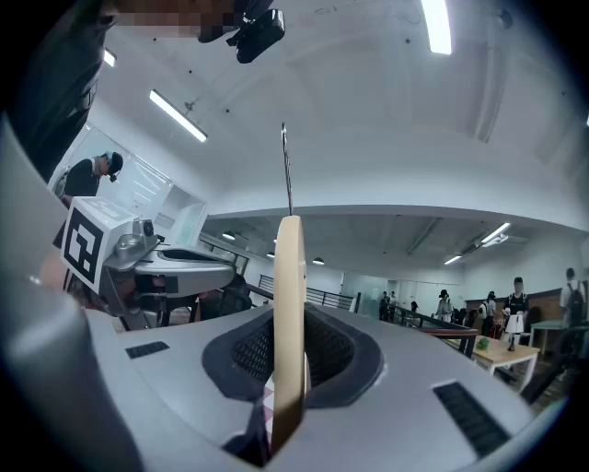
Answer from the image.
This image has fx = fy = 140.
Q1. What's the distance to pixel (236, 209) from the camera position?
A1. In this image, the depth of pixel (236, 209) is roughly 2.61 meters.

Q2. Please verify whether the lens is less than 4 meters from pixel (366, 170).
A2. yes

Q3. What's the 3D distance pixel (305, 136) to pixel (286, 194)?
A3. Pixel (286, 194) lies at a distance from pixel (305, 136) of about 1.34 meters.

Q4. How far is pixel (371, 132) from me, looking through this camera?
A4. Along the camera's viewing axis, pixel (371, 132) is 1.72 meters out.

Q5. Report the depth value at pixel (286, 194).
A5. The distance between the lens and pixel (286, 194) is 2.06 meters.

